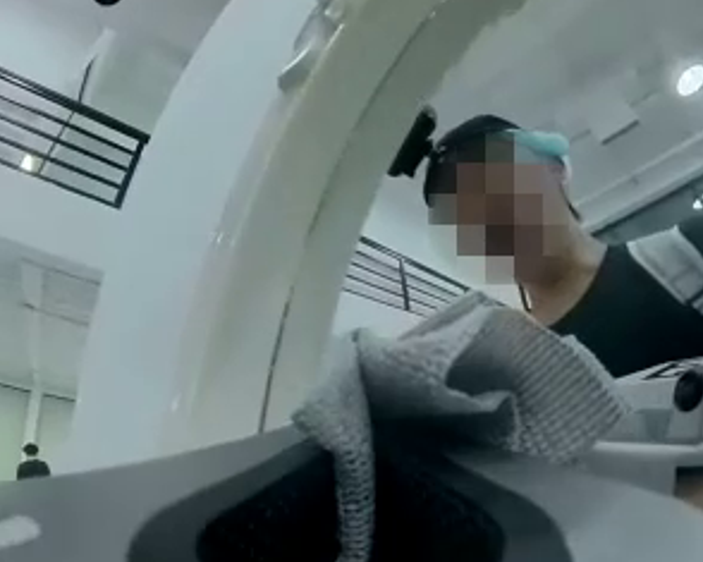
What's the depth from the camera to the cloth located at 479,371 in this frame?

4 in

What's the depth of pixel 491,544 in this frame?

2 in

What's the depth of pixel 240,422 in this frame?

6 in

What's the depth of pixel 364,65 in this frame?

6 in

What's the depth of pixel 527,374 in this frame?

4 in

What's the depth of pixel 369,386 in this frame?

4 in

